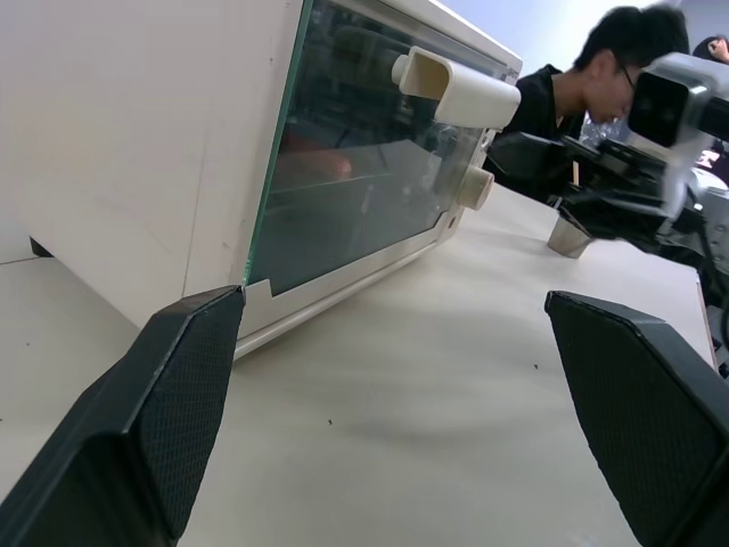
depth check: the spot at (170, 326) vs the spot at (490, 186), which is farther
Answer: The spot at (490, 186)
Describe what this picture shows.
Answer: Between two black gripper fingers, a white oven-like appliance with a glass door sits on a white table, with a robot arm and a person in black in the background.
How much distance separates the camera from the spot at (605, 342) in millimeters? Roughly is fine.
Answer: 80 millimeters
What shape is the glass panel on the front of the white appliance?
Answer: The glass panel is rectangular.
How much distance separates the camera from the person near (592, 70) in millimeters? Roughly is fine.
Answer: 933 millimeters
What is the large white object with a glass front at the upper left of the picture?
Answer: It looks like a toaster oven or a similar countertop oven.
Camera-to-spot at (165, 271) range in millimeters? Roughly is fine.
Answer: 188 millimeters
